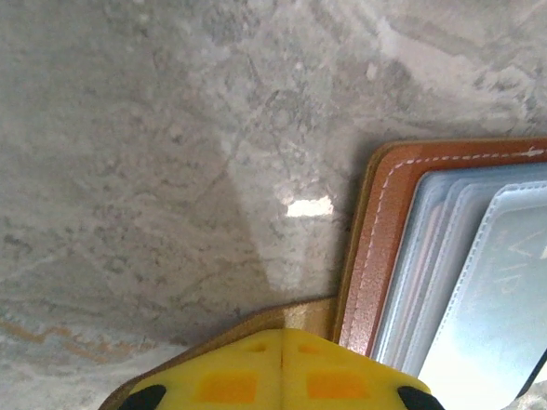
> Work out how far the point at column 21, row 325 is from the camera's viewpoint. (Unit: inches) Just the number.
2.7
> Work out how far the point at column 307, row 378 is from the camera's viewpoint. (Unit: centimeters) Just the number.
6.6
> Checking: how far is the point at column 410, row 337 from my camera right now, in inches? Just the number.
3.8
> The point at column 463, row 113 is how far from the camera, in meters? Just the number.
0.081
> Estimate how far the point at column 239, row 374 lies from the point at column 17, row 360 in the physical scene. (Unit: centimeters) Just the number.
4.4
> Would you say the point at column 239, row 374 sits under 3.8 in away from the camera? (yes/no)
yes
